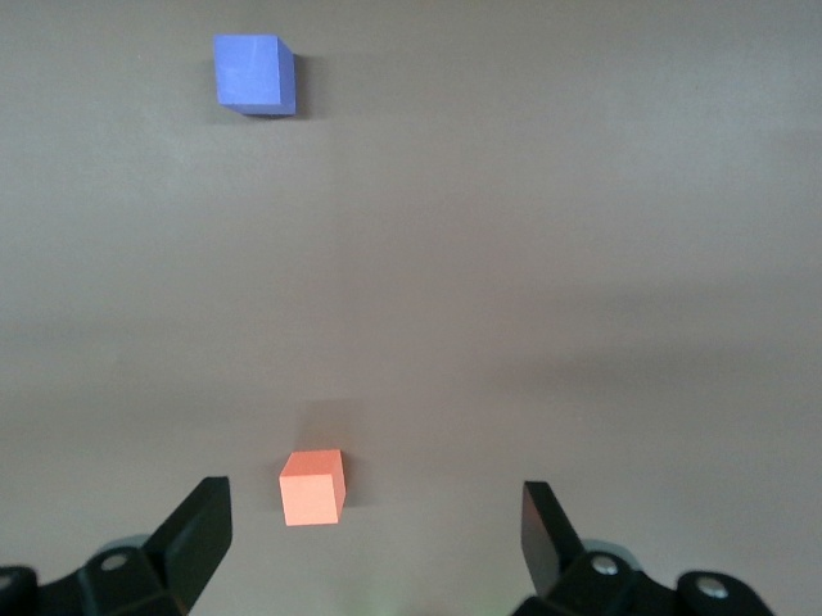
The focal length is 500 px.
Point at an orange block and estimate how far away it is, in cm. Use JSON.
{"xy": [311, 485], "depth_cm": 56.0}
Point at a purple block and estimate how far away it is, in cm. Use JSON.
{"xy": [253, 72], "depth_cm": 46.1}
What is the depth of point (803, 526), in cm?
63.5
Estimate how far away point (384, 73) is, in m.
0.516
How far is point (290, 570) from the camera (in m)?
0.655
